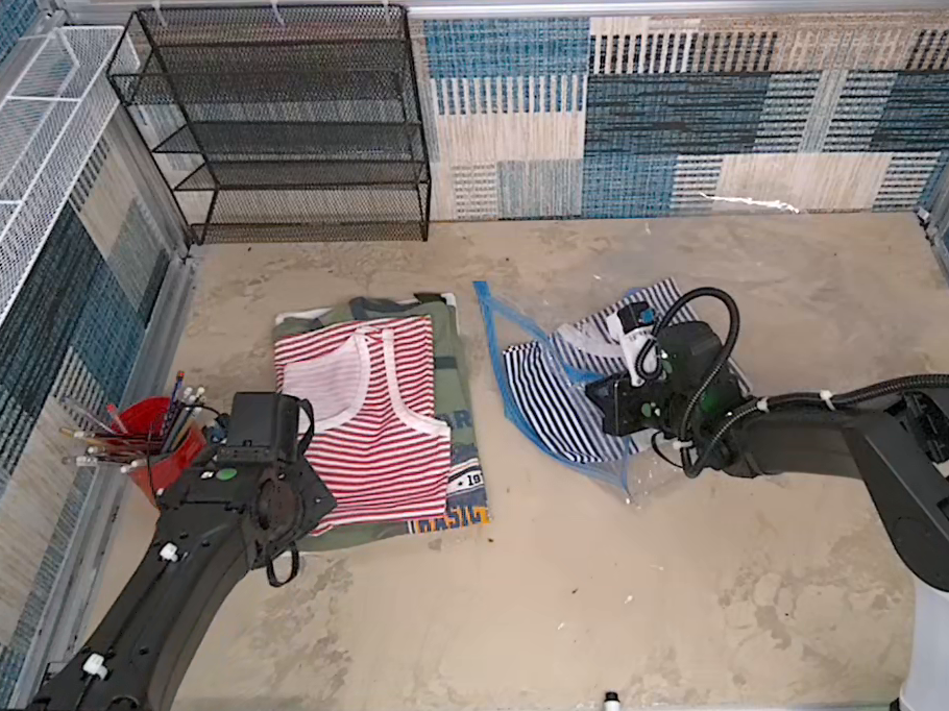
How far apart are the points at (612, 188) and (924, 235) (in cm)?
49.2
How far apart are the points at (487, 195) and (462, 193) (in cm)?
3.9
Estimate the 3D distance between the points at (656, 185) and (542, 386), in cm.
39.2
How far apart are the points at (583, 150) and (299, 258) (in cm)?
45.7
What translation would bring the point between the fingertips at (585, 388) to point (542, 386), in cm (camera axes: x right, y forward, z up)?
-5.3, 4.4, -0.2
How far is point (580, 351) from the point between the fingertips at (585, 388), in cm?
8.0
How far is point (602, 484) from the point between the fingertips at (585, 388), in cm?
12.4
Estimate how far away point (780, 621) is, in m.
0.855
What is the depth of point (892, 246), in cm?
121.3
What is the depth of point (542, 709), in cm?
80.2
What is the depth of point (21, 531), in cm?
87.5
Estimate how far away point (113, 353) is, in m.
1.082
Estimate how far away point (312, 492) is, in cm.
78.7
